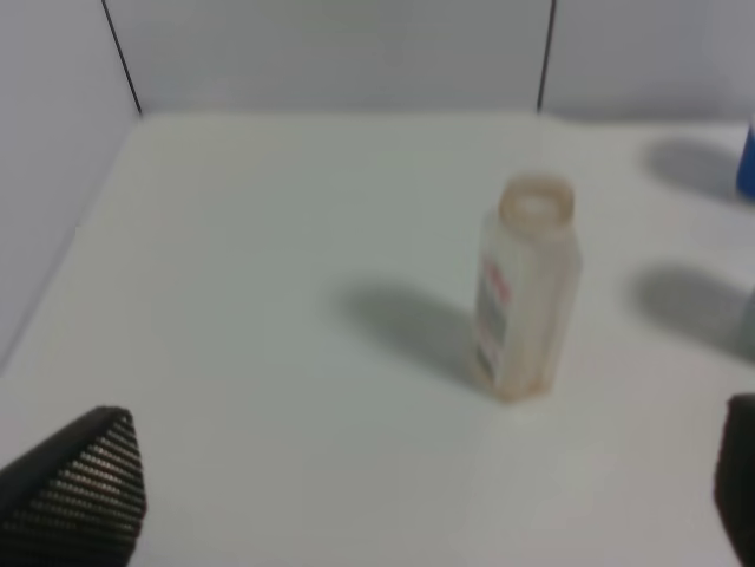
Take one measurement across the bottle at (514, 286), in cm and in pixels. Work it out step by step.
True size ≈ 5.3 cm
Endpoints: (476, 283), (576, 292)
Apparent size = sqrt((576 - 476)^2 + (292 - 283)^2) = 100 px
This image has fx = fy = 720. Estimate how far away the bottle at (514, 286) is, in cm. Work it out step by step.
Depth = focal length * true size / apparent size = 720 * 5.3 / 100 = 38.2 cm
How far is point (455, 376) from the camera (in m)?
0.450
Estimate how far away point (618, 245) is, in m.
0.544
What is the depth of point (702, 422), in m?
0.419
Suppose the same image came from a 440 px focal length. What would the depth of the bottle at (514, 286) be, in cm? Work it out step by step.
Depth = focal length * true size / apparent size = 440 * 5.3 / 100 = 23.3 cm
